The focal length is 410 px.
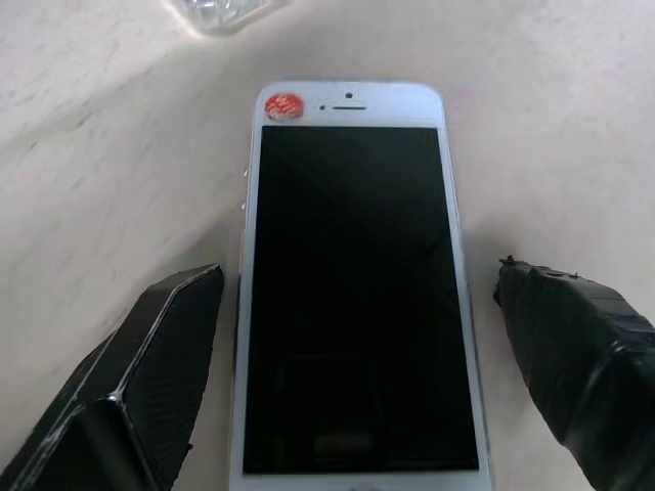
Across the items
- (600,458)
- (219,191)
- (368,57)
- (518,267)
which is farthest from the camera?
(368,57)

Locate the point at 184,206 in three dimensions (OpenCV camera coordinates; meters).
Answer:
(-0.037, -0.010, 0.108)

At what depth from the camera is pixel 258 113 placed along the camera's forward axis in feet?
0.39

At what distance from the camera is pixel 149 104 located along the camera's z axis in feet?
0.39

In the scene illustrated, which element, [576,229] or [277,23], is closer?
[576,229]

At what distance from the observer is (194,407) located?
76 mm

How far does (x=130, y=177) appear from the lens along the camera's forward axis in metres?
0.11

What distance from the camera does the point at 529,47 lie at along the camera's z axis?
5.42 inches

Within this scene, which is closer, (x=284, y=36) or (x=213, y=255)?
(x=213, y=255)

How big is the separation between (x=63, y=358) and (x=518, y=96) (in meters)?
0.15

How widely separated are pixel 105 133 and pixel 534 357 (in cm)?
12.3

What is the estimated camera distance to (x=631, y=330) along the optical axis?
6.2 cm

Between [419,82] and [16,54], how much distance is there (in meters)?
0.13

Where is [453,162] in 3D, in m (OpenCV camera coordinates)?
(0.039, -0.024, 0.118)

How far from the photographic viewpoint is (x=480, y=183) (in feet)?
0.38

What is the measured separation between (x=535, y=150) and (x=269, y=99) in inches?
3.22

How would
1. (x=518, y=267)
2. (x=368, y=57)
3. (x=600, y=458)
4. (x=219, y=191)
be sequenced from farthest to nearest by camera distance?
(x=368, y=57) → (x=219, y=191) → (x=518, y=267) → (x=600, y=458)

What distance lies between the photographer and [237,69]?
12.6 centimetres

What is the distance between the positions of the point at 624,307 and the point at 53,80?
0.16 meters

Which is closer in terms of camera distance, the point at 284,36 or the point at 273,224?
the point at 273,224

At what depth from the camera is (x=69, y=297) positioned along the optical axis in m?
0.10

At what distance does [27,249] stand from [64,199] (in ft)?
0.05

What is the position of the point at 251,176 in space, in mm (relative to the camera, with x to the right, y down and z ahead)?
(-19, -18, 107)
